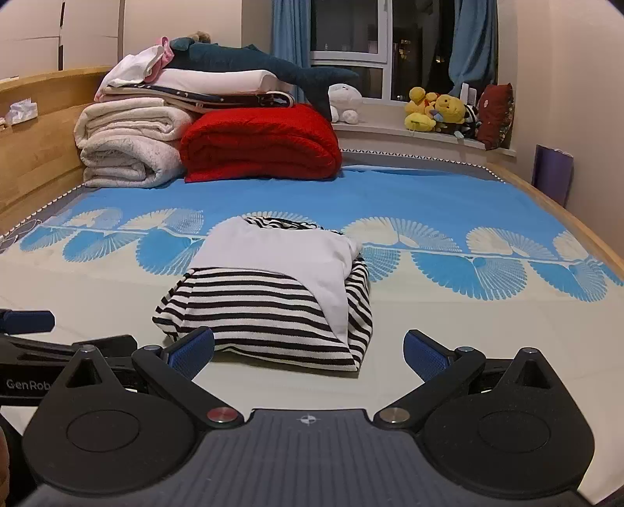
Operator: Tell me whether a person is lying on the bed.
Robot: No, nobody is lying on the bed.
Operator: Please tell me the depth of the spot at pixel (93, 263) as seen from the camera. In cm, please. A rough figure will do.
Robot: 54 centimeters.
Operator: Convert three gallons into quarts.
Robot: 12 quarts
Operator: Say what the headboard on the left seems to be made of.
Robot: It seems to be made of wood.
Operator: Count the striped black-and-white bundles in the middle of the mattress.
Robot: There is one striped bundle in the middle of the mattress.
